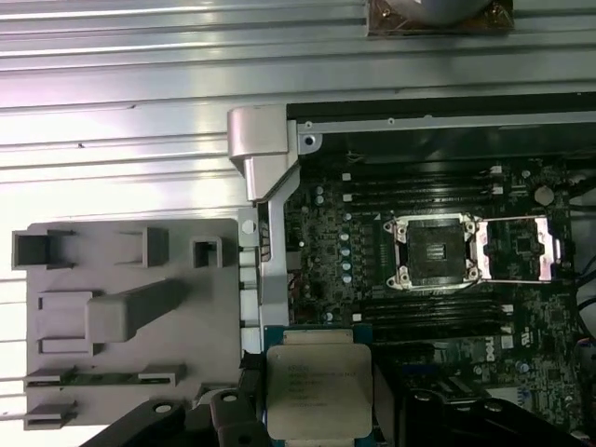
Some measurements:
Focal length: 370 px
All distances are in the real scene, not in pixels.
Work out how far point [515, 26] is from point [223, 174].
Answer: 35.9 centimeters
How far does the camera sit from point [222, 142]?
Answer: 39.1 centimeters
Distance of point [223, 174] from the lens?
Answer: 39.0 centimeters
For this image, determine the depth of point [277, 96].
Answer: 39.3 centimeters
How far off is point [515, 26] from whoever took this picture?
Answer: 40.2 centimeters
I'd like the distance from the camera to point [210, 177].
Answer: 38.9 centimeters
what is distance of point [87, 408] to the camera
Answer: 37.3 centimeters
